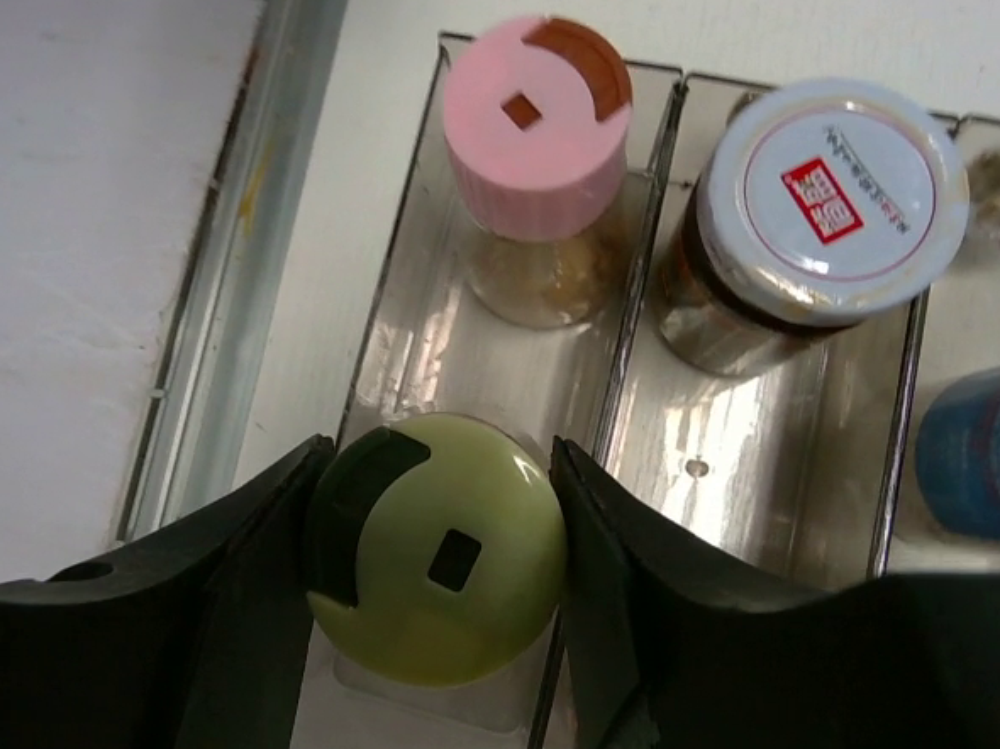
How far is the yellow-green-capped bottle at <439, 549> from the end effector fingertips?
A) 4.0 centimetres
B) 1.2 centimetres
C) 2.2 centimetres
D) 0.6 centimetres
A
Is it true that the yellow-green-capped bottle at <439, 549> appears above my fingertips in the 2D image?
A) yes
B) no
B
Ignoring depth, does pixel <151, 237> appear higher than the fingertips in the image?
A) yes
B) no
A
